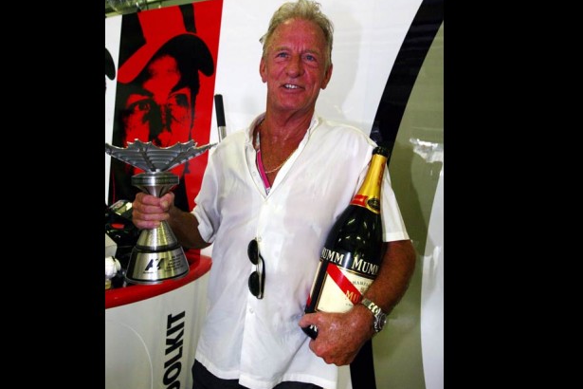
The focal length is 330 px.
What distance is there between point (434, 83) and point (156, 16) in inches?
51.3

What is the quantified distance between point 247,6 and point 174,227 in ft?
3.07

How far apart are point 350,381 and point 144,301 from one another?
0.79m

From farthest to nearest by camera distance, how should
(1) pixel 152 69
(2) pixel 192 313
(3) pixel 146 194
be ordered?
(1) pixel 152 69 > (2) pixel 192 313 > (3) pixel 146 194

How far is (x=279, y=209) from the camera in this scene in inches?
34.1

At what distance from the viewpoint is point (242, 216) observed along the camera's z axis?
92 centimetres

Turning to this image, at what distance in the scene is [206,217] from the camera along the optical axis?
3.32ft

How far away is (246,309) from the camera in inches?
34.8

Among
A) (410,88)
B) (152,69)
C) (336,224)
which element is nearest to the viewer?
(336,224)

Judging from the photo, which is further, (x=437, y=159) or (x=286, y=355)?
(x=437, y=159)

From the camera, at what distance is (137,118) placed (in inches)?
63.0

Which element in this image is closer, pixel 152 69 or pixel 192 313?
pixel 192 313

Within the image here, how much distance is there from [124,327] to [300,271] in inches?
25.2

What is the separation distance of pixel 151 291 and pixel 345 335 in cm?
70

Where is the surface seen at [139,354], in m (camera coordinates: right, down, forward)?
(-0.52, 0.54, 1.13)

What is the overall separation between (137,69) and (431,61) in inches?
53.0

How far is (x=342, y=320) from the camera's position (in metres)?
0.75

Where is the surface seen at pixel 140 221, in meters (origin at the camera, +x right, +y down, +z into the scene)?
(-0.35, 0.06, 0.75)

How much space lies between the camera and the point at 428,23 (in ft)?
3.51

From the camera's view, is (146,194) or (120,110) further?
(120,110)

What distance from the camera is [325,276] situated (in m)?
0.79

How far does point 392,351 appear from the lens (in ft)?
3.93

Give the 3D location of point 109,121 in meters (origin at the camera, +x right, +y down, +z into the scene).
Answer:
(-0.96, -0.38, 1.66)
